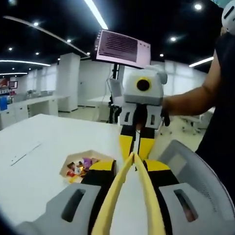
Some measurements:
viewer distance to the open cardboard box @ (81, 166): 32 cm.
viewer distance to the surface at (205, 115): 238 cm.
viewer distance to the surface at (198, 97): 25 cm.
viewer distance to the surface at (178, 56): 335 cm.
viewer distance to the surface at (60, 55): 355 cm.
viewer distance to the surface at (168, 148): 32 cm.
